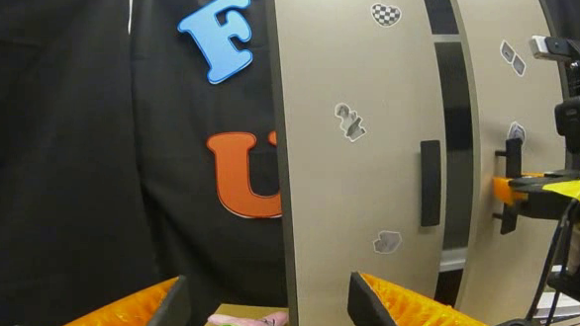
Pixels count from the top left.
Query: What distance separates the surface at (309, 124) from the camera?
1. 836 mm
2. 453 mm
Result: 2.
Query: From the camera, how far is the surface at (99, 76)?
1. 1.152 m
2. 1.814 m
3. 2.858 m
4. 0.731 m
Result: 4.
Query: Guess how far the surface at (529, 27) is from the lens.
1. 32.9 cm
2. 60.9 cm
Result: 1.
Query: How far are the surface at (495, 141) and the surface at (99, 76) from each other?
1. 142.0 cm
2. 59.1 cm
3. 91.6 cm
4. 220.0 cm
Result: 3.
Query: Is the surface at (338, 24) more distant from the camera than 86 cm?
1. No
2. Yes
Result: 1.
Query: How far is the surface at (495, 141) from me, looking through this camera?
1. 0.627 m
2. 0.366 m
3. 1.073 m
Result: 2.
